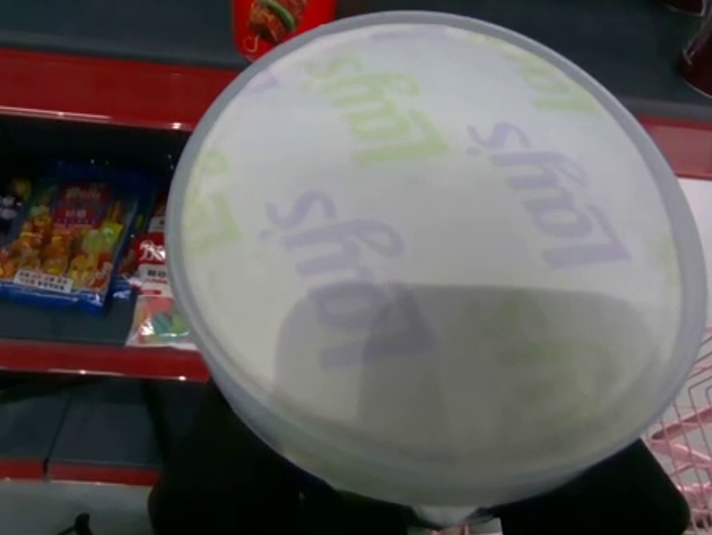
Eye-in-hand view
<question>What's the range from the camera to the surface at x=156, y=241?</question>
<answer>about 28.8 inches</answer>
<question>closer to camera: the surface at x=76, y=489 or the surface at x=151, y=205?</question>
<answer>the surface at x=151, y=205</answer>
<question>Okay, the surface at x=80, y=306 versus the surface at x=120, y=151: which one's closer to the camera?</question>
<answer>the surface at x=80, y=306</answer>
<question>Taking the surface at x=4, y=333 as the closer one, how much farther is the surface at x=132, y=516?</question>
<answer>about 12.2 inches</answer>
